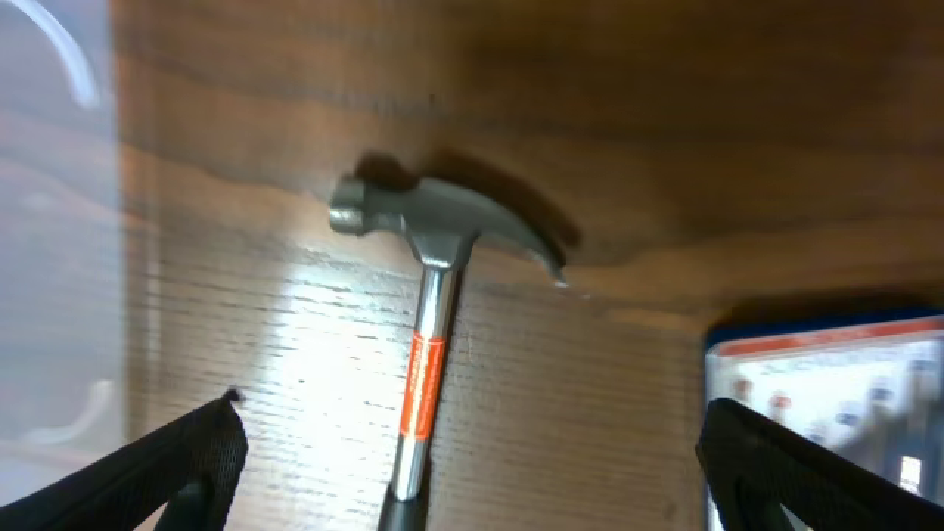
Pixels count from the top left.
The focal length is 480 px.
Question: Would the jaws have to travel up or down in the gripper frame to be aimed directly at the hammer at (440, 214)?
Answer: up

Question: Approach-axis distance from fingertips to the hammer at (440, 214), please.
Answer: roughly 5.0cm

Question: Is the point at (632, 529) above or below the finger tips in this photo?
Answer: below

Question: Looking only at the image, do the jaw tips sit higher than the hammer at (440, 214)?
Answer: no

